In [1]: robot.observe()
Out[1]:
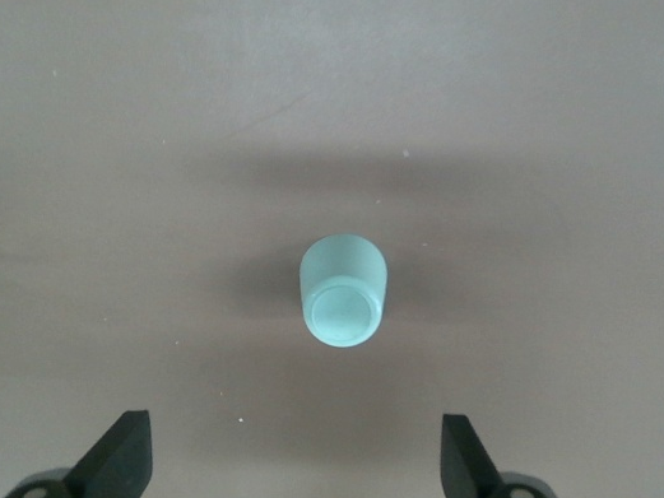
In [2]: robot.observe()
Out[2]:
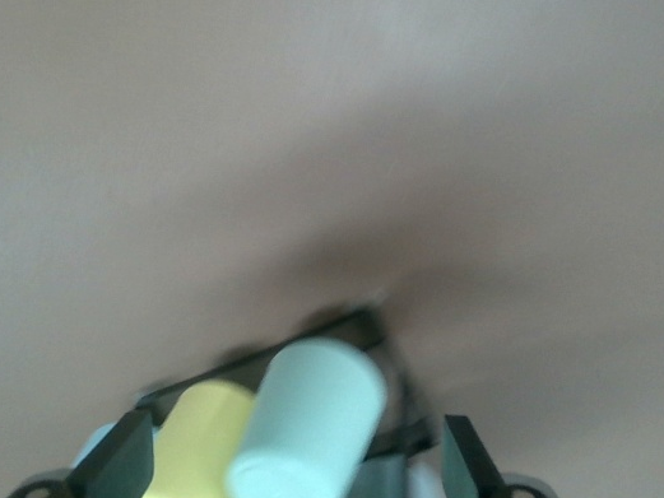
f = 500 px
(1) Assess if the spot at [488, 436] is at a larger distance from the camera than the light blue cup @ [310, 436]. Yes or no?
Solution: yes
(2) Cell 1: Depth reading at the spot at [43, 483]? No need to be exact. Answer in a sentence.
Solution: The spot at [43, 483] appears at a camera distance of 131 mm.
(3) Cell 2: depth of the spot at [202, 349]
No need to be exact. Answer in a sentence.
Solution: Looking through the camera, the spot at [202, 349] is about 407 mm away.
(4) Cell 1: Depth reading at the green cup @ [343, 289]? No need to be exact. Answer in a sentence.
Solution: The distance from the camera to the green cup @ [343, 289] is 346 mm.
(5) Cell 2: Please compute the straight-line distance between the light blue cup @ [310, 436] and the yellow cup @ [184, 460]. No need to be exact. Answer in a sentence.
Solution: The real-world distance between the light blue cup @ [310, 436] and the yellow cup @ [184, 460] is approximately 77 mm.
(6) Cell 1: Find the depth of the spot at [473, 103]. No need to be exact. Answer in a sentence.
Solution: In camera coordinates, the spot at [473, 103] has a depth of 388 mm.
